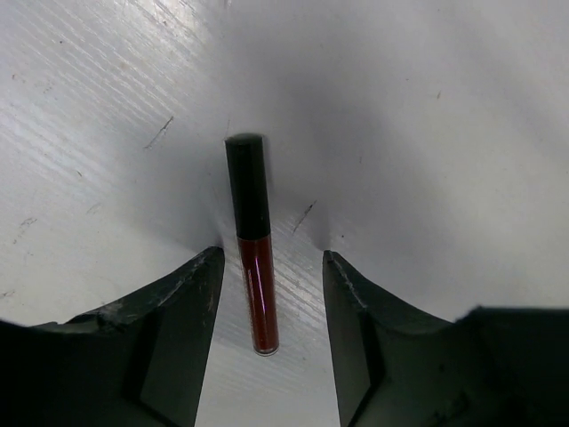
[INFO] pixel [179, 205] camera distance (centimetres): 14
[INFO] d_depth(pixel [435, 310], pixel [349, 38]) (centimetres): 6
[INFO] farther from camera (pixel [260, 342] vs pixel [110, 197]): pixel [260, 342]
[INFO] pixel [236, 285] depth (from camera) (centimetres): 16
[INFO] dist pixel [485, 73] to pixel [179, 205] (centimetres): 13
